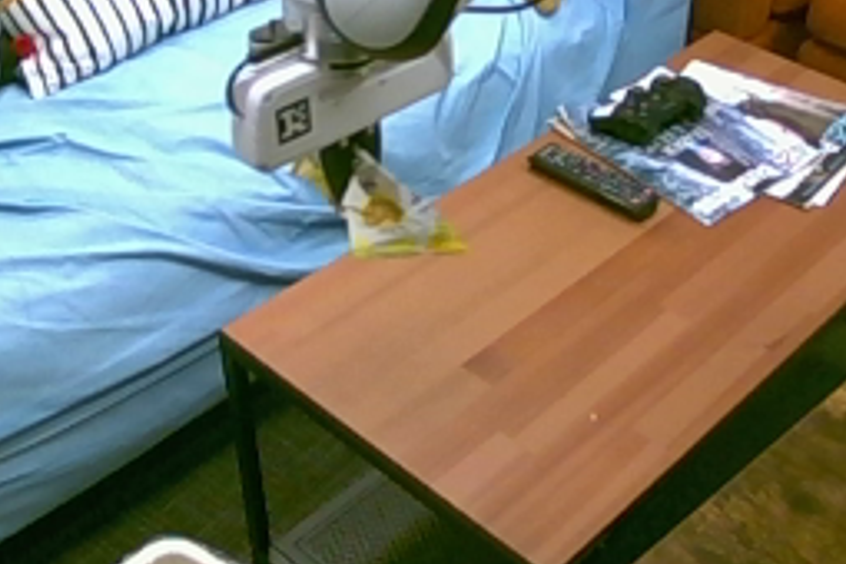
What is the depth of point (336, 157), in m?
1.058
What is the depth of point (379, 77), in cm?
104.6
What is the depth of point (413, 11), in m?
0.838
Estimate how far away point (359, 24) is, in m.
0.849
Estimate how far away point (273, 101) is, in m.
0.977
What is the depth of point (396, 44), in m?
0.855
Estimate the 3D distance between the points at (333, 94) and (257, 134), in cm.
7.4
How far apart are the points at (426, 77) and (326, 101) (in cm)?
10.3
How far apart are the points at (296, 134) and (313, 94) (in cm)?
3.3
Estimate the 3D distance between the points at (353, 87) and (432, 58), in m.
0.083
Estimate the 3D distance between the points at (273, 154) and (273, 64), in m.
0.069
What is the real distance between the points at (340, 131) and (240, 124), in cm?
8.5
